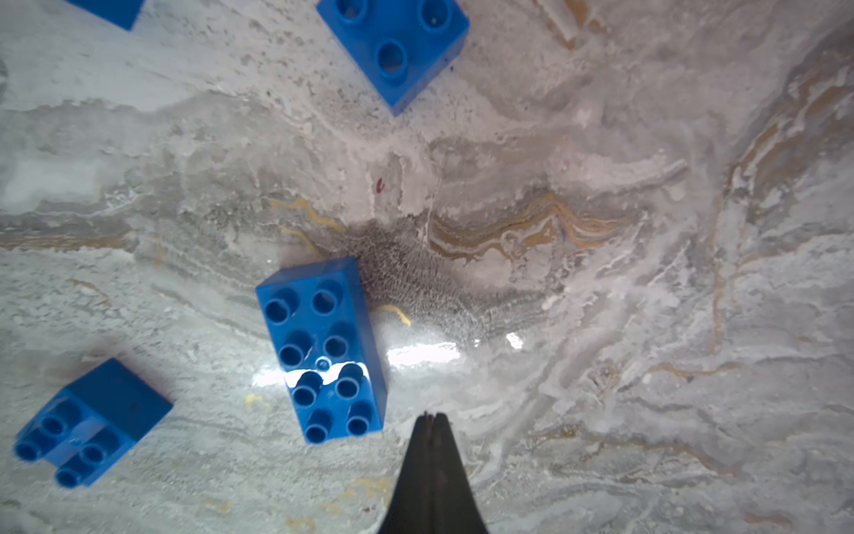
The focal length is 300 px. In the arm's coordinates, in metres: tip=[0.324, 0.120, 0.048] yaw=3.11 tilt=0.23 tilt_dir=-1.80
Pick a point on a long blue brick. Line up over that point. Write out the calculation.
Long blue brick: at (323, 350)
Spot straight below the gripper: (425, 359)
Gap right in the image: about -0.038 m
Gap up in the image: about 0.018 m
Image right, in the arm's axes = (cos(yaw), sin(yaw)) = (cos(3.11), sin(3.11)) = (-1.000, 0.032)
Image up, in the arm's axes = (-sin(yaw), cos(yaw)) = (-0.032, -1.000)
Move = gap right * image right + gap up * image up = -0.038 * (-1.000, 0.032) + 0.018 * (-0.032, -1.000) = (0.037, -0.019) m
Goal = tip + move = (0.324, 0.120) + (0.037, -0.019) = (0.361, 0.101) m
Length of the move = sqrt(0.037^2 + (-0.019)^2) = 0.042 m
Lined up before moving (within 0.02 m)? 0.042 >= 0.02, so no
